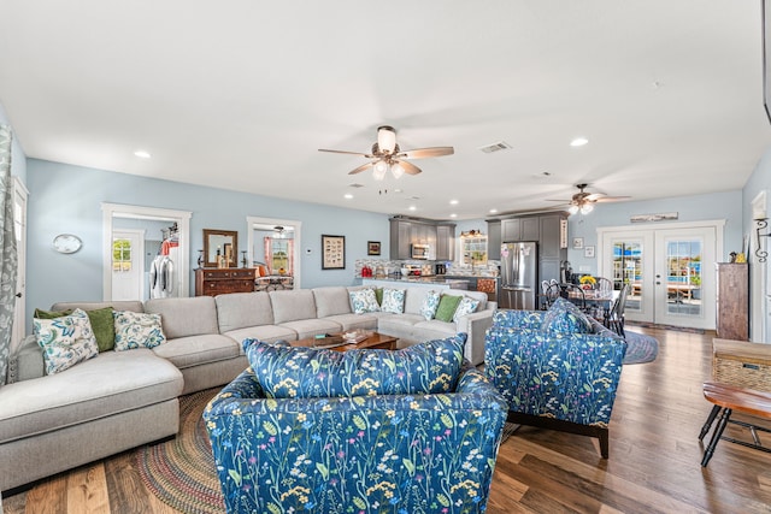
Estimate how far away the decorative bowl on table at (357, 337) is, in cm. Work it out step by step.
Opposite edges: (342, 337), (373, 332)
Physical size ~ 33.5 cm
Apparent size = sqrt((373 - 342)**2 + (337 - 332)**2) = 31 px
Focal length ~ 330 px
Distance from the camera = focal length * physical size / apparent size = 330 * 33.5 / 31 = 356.6 cm
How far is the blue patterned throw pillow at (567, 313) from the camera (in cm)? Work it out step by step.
Opposite edges: (541, 326), (593, 326)
Physical size ~ 36.7 cm
Apparent size = 593 - 541 = 52 px
Distance from the camera = focal length * physical size / apparent size = 330 * 36.7 / 52 = 232.9 cm
